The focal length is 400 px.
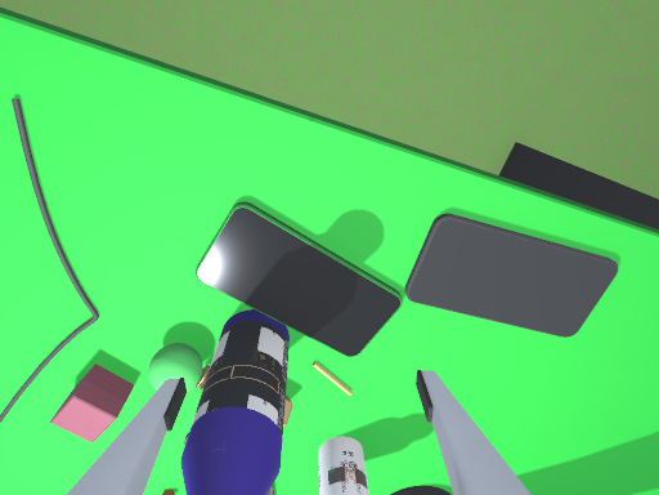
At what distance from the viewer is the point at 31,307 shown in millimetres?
304

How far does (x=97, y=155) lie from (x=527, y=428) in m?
0.436

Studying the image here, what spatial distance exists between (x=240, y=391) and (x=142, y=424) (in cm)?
9.9

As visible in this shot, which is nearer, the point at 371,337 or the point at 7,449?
the point at 371,337

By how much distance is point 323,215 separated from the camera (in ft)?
0.929

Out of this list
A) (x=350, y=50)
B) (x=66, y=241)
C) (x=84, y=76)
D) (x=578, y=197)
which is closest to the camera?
(x=84, y=76)

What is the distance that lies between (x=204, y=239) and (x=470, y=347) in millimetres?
236

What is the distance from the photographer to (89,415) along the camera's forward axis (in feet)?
1.002

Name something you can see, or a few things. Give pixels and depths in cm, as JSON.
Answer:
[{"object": "ball", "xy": [175, 365], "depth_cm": 29.4}, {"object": "block", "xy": [93, 404], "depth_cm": 30.3}, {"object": "phone", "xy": [296, 281], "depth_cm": 29.6}, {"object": "bottle", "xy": [240, 411], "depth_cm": 22.4}]

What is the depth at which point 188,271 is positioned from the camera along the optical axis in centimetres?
29.7

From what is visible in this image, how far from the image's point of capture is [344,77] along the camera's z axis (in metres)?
1.096

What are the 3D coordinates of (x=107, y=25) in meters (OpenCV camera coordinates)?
(-0.567, -0.567, 1.017)

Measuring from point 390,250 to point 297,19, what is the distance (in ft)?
3.119

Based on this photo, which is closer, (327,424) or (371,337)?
(371,337)

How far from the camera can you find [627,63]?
1114 mm

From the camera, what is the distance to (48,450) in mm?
370

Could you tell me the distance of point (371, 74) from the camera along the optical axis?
3.591ft

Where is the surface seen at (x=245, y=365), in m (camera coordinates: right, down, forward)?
(-0.054, 0.076, 0.257)
